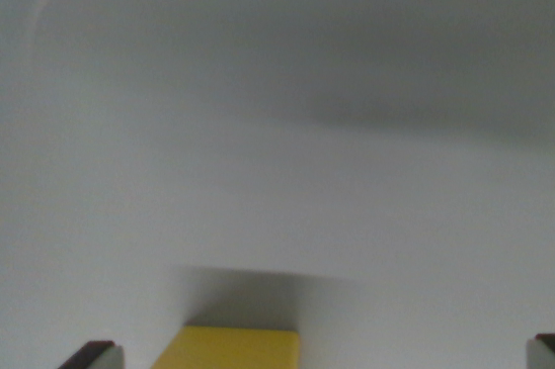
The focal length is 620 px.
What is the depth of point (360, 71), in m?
0.227
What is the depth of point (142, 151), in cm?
22.6
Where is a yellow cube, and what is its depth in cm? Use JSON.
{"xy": [199, 348], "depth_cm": 20.8}
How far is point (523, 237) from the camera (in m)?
0.229
